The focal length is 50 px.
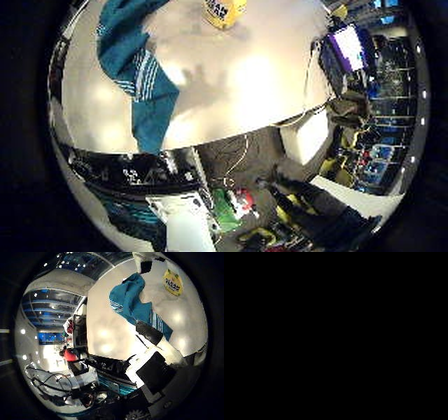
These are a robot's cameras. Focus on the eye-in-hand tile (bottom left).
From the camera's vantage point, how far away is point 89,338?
566 millimetres

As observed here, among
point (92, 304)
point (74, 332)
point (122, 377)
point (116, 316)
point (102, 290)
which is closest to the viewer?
point (122, 377)

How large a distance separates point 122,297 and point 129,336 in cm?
20.7

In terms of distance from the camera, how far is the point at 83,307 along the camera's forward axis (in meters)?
1.74

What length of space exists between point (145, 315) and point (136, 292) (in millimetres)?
123

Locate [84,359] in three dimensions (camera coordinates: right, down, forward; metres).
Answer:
(-0.662, 0.597, 1.133)

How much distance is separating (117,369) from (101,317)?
709 mm

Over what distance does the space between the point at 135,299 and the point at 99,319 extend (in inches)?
12.91

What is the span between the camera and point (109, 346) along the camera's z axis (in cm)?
36.1

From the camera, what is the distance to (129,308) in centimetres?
18.5

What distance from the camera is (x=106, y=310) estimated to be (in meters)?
0.40

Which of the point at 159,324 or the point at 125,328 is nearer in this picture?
the point at 159,324

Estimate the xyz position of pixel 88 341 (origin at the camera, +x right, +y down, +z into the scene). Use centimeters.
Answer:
(-26.3, 8.0, 57.5)

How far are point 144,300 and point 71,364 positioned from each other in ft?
4.26

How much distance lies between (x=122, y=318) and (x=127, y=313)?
114mm

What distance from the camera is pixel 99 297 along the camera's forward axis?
474 mm

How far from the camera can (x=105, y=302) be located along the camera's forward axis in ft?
1.34

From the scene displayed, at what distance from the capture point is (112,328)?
35.0 cm

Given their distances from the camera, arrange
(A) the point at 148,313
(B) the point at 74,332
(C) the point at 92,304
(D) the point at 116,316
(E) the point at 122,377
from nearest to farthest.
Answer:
1. (A) the point at 148,313
2. (E) the point at 122,377
3. (D) the point at 116,316
4. (C) the point at 92,304
5. (B) the point at 74,332

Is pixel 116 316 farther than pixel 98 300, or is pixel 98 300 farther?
pixel 98 300

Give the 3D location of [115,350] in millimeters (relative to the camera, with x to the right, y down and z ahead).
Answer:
(23, 98, 330)

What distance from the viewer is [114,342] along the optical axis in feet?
1.10
